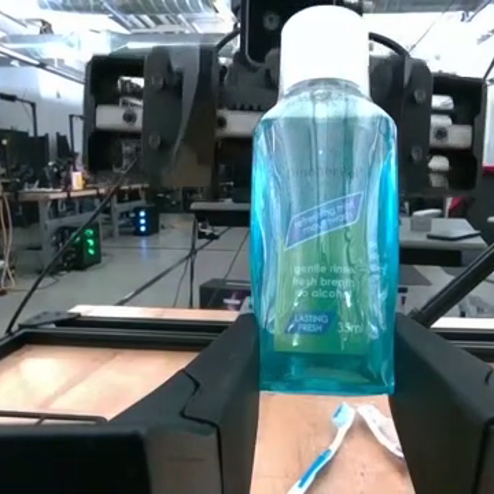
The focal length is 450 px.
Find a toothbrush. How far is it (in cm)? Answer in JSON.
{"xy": [345, 413], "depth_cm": 41.9}
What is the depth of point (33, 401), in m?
0.460
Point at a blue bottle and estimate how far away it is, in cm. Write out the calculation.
Location: (323, 144)
Edge pixels: (253, 200), (397, 200)
Apparent size = 397 − 253 = 144 px
Physical size ≈ 3.2 cm
Distance = focal length × physical size / apparent size = 450 × 3.2 / 144 = 10.0 cm
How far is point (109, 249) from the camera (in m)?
5.125
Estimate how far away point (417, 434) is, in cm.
8.3
